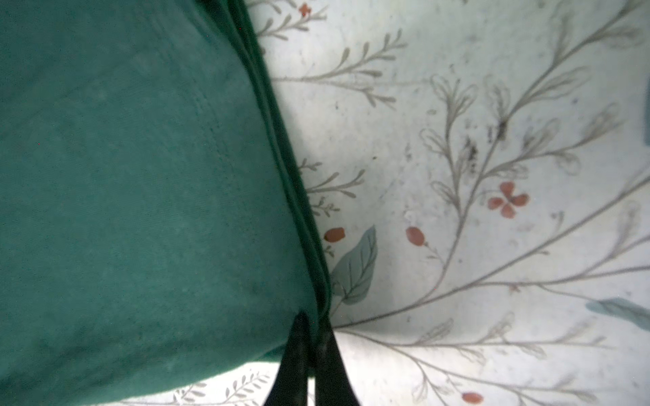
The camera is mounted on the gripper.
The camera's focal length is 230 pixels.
In the comparison between point [283, 170] and point [107, 367], the closer to the camera is point [283, 170].
Looking through the camera, point [486, 239] is about 0.084 m away.
In the comparison between point [570, 332] and point [125, 368], the closer to the camera is point [570, 332].
The camera's distance to point [307, 215] comes out to 0.090 m.
